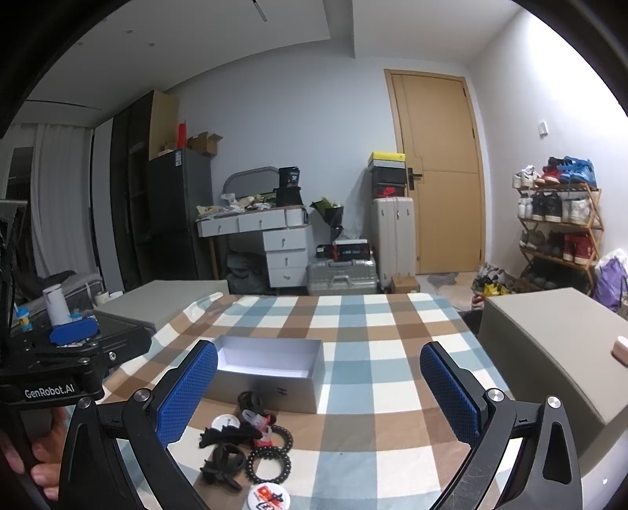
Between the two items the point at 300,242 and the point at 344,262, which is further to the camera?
the point at 300,242

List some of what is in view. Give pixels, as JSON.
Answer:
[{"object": "black bead bracelet", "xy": [269, 465]}]

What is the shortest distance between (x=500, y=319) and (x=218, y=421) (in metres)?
0.526

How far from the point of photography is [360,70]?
1766 millimetres

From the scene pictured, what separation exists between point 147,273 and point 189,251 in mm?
767

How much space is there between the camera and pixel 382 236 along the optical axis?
1.698 metres

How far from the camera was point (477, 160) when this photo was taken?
1.860 meters

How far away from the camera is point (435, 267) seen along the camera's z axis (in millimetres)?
2212

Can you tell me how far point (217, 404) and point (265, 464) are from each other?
13.3cm

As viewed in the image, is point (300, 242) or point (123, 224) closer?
point (300, 242)

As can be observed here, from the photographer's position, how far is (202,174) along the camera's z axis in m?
2.034

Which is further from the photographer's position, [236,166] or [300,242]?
[236,166]

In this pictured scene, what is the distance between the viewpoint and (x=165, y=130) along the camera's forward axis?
6.294 ft

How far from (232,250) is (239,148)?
3.444 feet

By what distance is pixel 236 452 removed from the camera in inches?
7.91

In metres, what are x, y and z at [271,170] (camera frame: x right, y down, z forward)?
(-0.454, -0.952, 2.081)

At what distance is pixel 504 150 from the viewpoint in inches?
58.26

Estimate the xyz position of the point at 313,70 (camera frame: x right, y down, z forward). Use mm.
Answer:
(-69, -2051, 1812)
